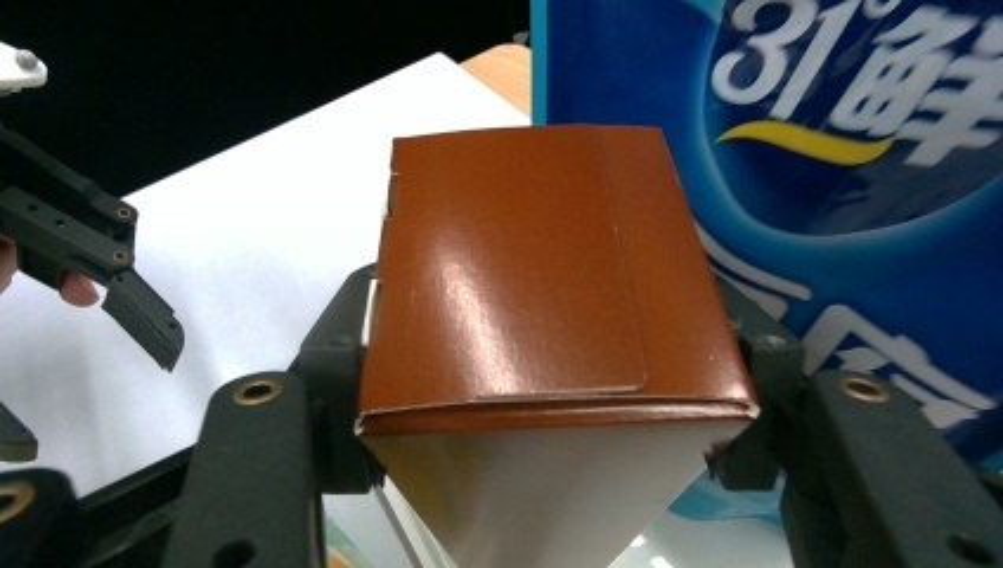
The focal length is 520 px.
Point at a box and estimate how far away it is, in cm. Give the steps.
Pixel: (545, 285)
Endpoints: (367, 346), (736, 346)
Span in pixels = 736 - 367 = 369 px
True span ≈ 5.3 cm
Distance from the camera = focal length * true span / span in pixels = 520 * 5.3 / 369 = 7.5 cm
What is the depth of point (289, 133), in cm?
45.5
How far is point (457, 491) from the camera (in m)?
0.087
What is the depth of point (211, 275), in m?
0.366
